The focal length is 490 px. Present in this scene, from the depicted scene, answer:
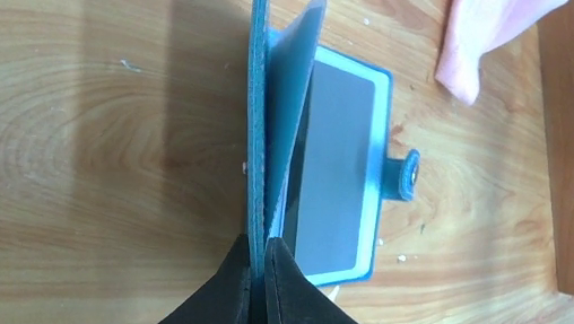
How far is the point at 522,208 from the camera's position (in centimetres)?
41.5

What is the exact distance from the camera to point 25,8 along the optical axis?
0.126 m

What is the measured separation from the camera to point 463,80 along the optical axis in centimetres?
28.0

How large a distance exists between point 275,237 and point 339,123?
0.252 ft

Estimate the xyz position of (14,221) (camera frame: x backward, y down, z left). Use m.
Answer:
(-0.126, 0.016, 0.073)

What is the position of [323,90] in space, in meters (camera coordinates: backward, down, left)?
(-0.199, -0.028, -0.014)

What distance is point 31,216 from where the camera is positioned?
130 millimetres

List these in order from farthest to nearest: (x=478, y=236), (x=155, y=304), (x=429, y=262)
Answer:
(x=478, y=236), (x=429, y=262), (x=155, y=304)

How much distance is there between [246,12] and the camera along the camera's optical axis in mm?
181

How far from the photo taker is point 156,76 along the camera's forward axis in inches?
6.13

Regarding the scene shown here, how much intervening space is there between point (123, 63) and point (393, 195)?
0.138 meters

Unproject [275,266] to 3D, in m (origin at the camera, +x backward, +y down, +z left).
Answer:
(-0.118, 0.026, 0.003)

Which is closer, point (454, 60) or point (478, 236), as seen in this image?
point (454, 60)

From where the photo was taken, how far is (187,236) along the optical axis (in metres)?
0.168

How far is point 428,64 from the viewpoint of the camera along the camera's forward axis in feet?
0.923

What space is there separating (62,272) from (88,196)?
23 millimetres

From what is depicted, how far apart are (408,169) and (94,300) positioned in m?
0.144

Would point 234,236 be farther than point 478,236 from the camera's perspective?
No

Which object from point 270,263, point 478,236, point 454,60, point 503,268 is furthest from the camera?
point 503,268

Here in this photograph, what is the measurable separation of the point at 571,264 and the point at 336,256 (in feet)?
1.276

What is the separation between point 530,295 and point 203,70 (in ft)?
1.347

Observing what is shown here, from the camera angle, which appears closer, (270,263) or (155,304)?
(270,263)

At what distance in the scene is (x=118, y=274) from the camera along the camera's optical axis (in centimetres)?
15.0
